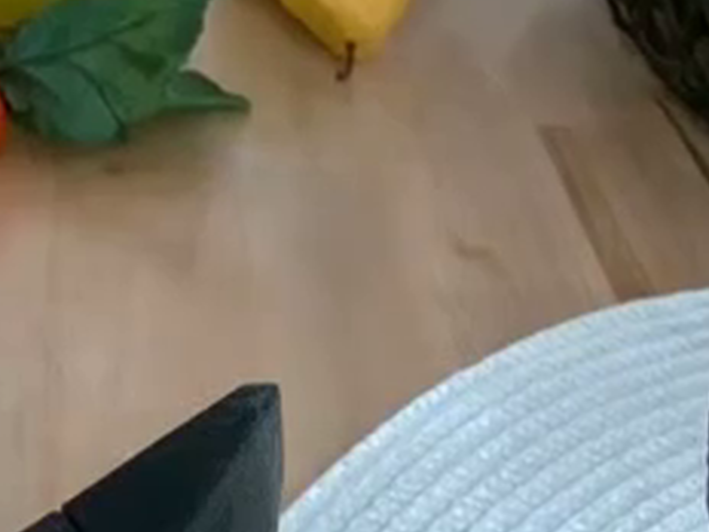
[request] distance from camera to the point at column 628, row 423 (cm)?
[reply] 21.1
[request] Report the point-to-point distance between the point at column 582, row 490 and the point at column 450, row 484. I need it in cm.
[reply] 2.7
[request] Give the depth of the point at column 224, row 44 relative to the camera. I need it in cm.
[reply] 30.5
